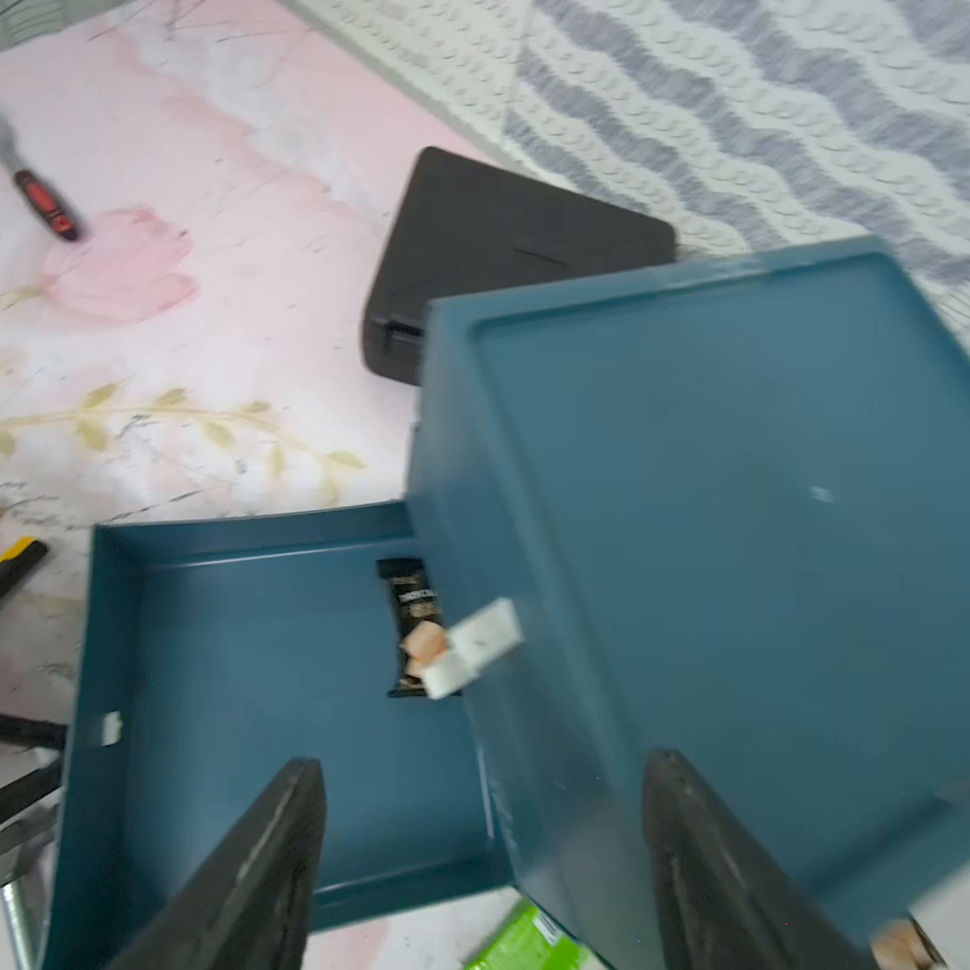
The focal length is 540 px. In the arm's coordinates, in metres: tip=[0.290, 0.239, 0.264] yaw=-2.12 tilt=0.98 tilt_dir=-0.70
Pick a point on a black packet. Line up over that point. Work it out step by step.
Black packet: at (414, 600)
Going straight down, the gripper lands at: (385, 789)
Gap right in the picture ≈ 0.008 m
Gap up in the picture ≈ 0.096 m
Picture right, in the arm's axes = (cos(yaw), sin(yaw)) = (cos(-2.12), sin(-2.12)) = (-0.522, -0.853)
Picture up, in the arm's axes = (-sin(yaw), cos(yaw)) = (0.853, -0.522)
Move = gap right · picture right + gap up · picture up = 0.008 · (-0.522, -0.853) + 0.096 · (0.853, -0.522) = (0.078, -0.057) m
Goal = tip + move = (0.290, 0.239) + (0.078, -0.057) = (0.368, 0.182) m
Length of the move = √(0.078² + (-0.057)²) = 0.097 m
Lined up before moving (within 0.02 m)? 0.097 ≥ 0.02, so no
